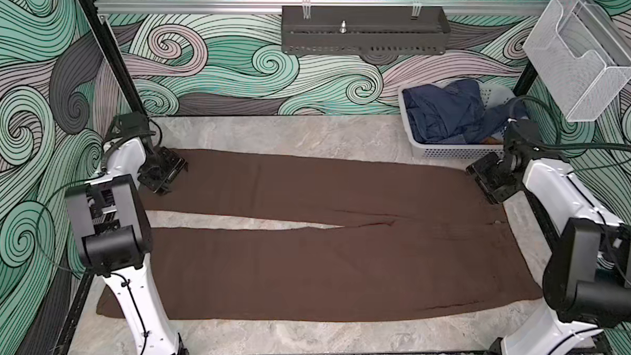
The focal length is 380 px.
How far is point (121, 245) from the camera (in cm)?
56.0
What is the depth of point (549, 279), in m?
0.527
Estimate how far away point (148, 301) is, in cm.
60.1
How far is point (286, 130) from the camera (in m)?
1.224
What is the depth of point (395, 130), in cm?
122.0
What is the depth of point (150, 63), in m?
1.144
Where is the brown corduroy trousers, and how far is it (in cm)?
(431, 253), 92.8 cm
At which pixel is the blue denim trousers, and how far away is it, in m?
(453, 111), 1.148 m
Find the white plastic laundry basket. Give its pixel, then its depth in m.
(490, 94), 1.209 m
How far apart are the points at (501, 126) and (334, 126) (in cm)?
50.5
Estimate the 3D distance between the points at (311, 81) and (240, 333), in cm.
72.8
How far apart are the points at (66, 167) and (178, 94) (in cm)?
41.8
